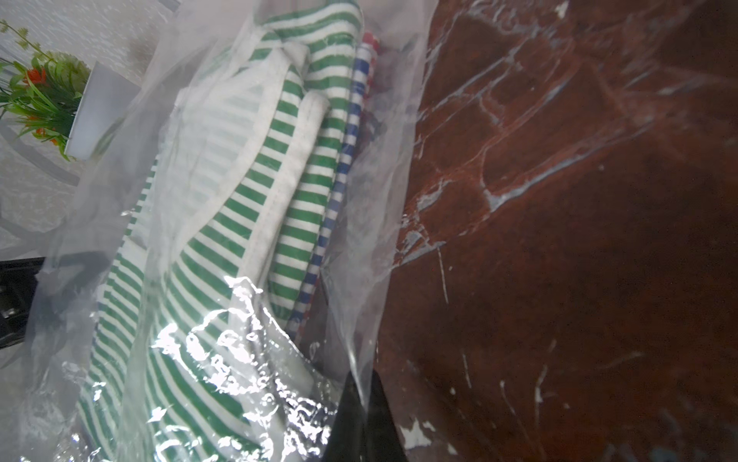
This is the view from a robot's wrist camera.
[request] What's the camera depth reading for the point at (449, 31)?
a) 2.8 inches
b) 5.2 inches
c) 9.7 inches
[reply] b
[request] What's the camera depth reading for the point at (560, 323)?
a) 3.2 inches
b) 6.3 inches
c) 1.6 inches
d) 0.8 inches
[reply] a
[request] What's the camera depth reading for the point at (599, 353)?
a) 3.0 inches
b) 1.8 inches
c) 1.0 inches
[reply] a
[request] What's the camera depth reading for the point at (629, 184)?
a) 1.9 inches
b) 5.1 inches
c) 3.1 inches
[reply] c
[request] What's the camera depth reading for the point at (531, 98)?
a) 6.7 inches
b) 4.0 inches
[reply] b
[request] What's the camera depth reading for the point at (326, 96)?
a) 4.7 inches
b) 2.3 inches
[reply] a
